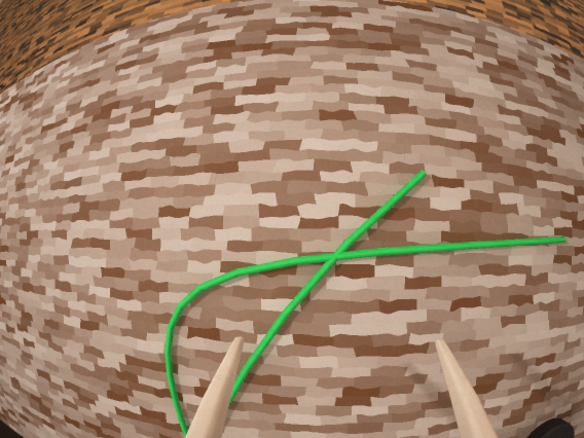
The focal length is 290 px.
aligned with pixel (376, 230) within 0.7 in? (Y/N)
N.

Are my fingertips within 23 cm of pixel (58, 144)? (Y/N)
N.

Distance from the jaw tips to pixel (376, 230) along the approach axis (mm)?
115 mm.

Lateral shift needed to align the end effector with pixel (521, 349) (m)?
Right 0.187 m.

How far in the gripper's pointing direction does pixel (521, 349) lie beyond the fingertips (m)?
0.058 m.

